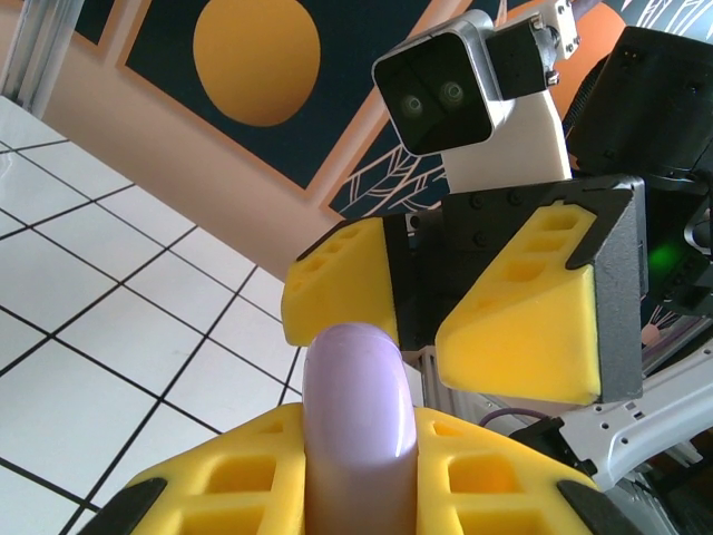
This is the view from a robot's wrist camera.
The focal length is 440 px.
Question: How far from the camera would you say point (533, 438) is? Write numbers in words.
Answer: four hundred fifteen millimetres

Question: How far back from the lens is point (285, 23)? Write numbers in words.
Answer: five hundred eighty-two millimetres

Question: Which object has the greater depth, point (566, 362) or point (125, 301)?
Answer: point (125, 301)

